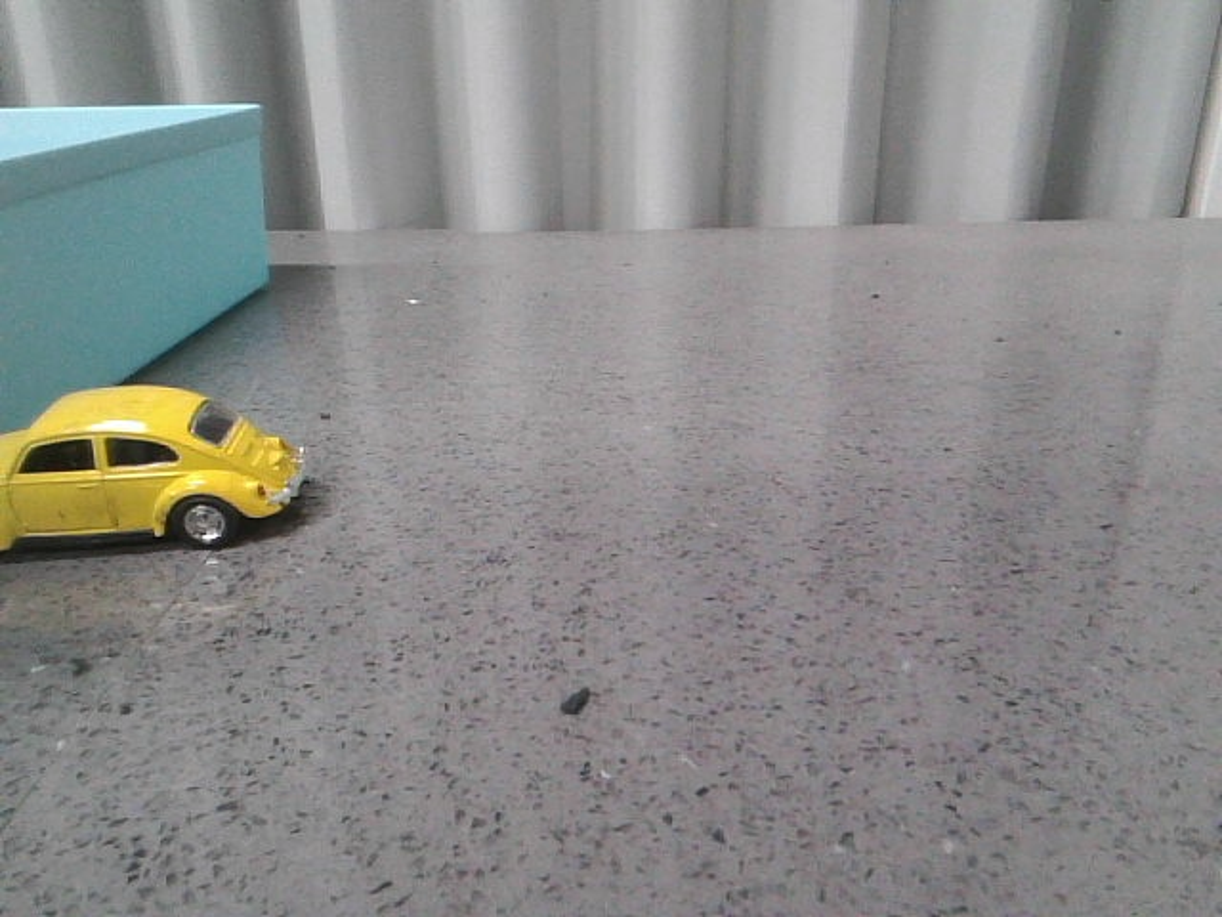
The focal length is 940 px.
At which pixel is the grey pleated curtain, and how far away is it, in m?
(379, 113), 0.717 m
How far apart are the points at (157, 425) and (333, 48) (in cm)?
50.8
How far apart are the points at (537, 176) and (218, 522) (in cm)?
50.8
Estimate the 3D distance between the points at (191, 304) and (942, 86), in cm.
57.2
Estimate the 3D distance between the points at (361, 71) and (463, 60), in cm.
7.5
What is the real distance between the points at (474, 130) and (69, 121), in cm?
27.1
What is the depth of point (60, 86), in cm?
69.2
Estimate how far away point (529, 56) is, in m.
0.688
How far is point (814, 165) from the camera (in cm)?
70.5
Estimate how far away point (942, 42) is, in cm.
72.0
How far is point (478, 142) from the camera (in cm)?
70.4
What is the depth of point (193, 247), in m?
0.469
